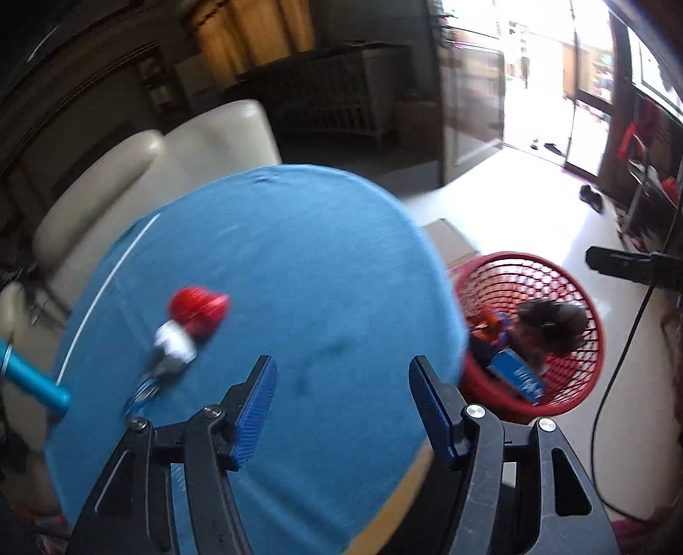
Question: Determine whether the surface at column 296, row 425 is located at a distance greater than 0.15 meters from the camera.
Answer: Yes

